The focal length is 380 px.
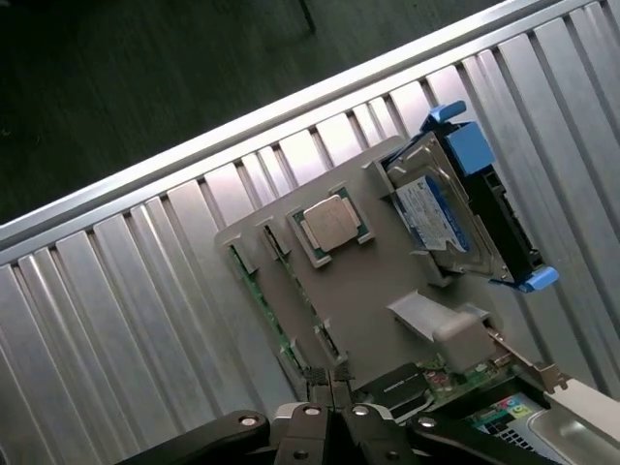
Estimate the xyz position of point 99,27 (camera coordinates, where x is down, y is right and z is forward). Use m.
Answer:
(-0.678, -0.679, 1.220)

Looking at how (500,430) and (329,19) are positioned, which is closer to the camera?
(500,430)

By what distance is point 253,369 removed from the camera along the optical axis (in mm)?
371

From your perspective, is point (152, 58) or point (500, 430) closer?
point (500, 430)

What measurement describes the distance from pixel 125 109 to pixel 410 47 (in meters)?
1.10

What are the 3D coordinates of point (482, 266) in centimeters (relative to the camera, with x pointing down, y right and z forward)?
(1.9, 11.3, 24.6)

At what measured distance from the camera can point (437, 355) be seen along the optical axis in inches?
13.83

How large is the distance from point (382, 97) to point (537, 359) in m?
0.30

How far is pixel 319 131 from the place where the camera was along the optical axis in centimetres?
37.4

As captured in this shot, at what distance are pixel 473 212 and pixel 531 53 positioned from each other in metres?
0.27

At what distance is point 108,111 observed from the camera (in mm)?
1206

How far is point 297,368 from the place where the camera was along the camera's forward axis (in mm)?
344

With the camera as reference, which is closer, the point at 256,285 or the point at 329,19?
the point at 256,285

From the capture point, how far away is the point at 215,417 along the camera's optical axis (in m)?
0.37

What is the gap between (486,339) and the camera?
9.03 inches

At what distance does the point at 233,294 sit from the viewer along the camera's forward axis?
370mm

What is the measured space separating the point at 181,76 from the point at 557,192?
1163 mm
